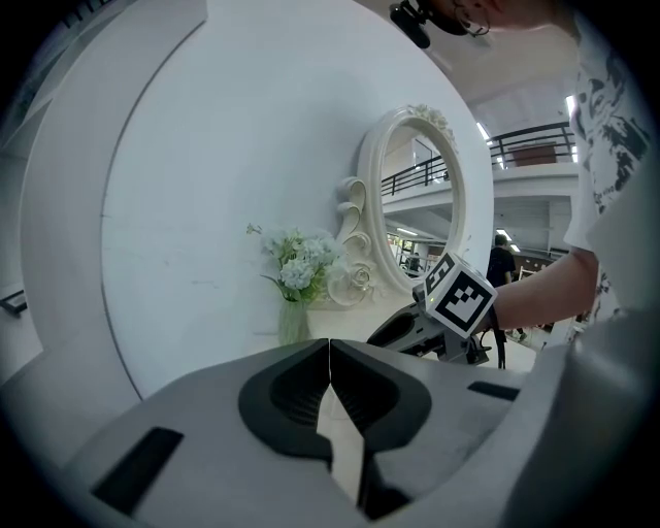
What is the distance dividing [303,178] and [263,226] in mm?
150

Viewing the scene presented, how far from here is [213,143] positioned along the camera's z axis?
257 mm

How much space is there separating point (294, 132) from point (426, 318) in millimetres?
475

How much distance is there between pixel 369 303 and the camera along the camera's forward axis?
0.42m

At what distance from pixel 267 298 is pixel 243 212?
21.1cm

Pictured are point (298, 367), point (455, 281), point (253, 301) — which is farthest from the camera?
point (253, 301)

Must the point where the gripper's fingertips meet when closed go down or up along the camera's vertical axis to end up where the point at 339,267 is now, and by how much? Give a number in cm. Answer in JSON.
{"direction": "up", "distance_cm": 4.8}

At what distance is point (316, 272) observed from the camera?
0.24 metres

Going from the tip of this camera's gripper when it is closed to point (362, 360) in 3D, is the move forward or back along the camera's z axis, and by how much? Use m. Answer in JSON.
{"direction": "back", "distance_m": 0.035}

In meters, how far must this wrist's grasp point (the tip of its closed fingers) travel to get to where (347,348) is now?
0.02

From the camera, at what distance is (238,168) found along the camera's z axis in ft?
0.96

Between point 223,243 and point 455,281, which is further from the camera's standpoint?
point 223,243

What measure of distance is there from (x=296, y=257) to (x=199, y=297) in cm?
29.2

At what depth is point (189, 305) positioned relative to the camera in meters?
0.30

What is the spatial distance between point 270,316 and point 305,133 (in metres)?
0.48

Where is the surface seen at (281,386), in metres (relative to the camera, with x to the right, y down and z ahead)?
(-0.022, 0.057, 0.060)

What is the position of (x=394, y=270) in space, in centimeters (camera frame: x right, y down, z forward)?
(18.0, 1.7, 41.2)

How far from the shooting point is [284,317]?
0.31m

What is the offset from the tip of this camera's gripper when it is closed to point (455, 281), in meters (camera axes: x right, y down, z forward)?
(0.125, -0.036, 0.029)

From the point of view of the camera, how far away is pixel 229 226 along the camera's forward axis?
31.2cm

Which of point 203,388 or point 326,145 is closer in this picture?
point 203,388

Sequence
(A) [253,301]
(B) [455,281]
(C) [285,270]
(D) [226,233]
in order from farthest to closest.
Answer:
1. (A) [253,301]
2. (D) [226,233]
3. (C) [285,270]
4. (B) [455,281]

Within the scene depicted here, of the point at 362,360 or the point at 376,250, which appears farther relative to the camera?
the point at 376,250

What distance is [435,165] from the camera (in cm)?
316.0

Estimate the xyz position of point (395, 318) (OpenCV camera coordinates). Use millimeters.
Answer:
(112, 91, 244)

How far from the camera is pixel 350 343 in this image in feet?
0.32

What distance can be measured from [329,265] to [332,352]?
6.38 inches
